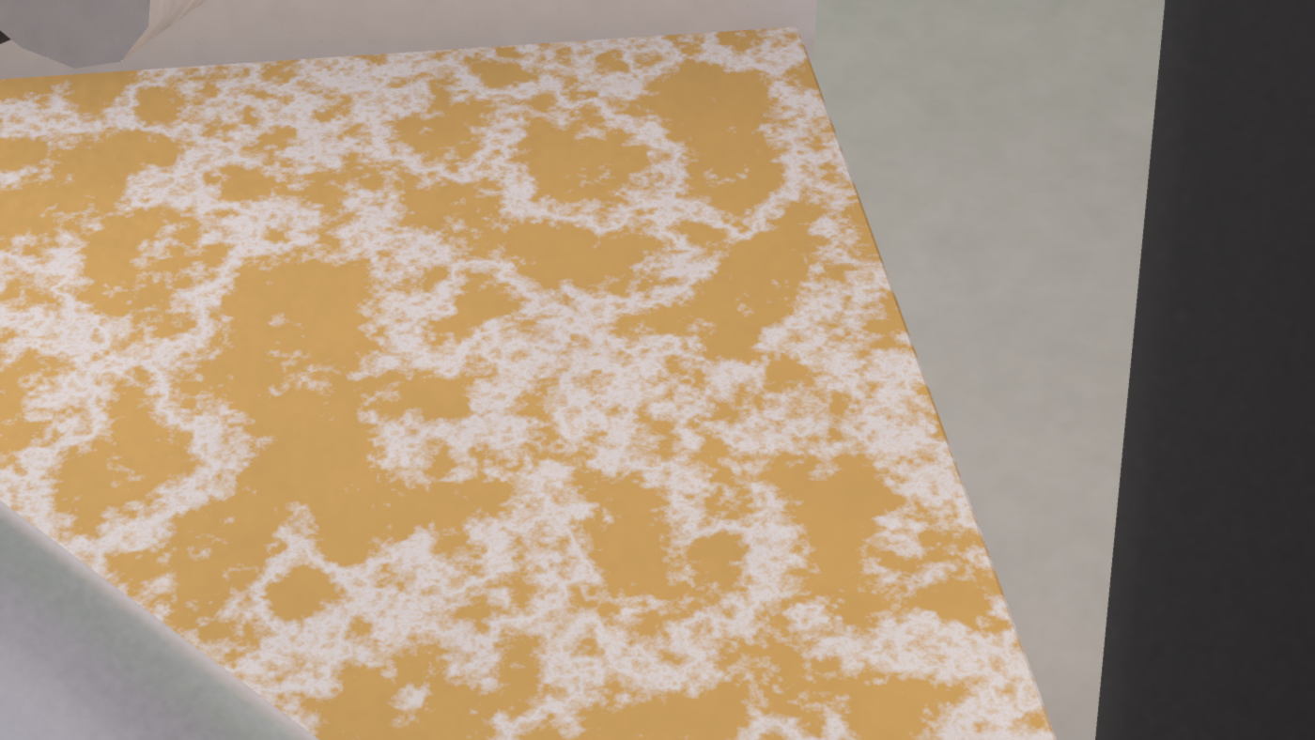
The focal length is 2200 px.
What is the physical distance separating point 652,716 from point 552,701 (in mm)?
42

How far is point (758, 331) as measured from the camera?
108.8cm

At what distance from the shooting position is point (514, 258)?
112.9 centimetres

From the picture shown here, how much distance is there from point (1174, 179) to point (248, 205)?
2.888 feet

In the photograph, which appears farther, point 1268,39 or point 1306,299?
point 1306,299

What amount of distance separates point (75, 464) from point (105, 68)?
0.326 meters

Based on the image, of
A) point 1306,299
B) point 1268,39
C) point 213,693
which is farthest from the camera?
point 1306,299

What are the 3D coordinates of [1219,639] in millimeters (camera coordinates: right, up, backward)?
(96, -46, -373)

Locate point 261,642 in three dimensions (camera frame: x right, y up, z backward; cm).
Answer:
(-16.7, -11.5, -92.9)

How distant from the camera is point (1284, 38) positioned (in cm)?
30.2

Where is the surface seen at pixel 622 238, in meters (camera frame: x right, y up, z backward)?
(-0.018, 0.068, -1.143)

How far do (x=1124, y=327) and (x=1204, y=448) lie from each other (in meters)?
1.780

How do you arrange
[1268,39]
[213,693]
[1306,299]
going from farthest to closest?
[1306,299]
[1268,39]
[213,693]

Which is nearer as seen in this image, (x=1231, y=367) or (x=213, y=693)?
(x=213, y=693)

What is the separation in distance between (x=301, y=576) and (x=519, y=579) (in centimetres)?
9.5

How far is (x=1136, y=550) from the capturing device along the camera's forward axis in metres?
0.379

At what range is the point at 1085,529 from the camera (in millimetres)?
1888

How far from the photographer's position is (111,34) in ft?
1.449

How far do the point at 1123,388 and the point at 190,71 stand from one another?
1059 mm

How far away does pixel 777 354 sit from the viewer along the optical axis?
1.076 meters

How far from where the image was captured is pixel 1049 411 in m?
2.001

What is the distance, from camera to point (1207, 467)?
0.353 metres
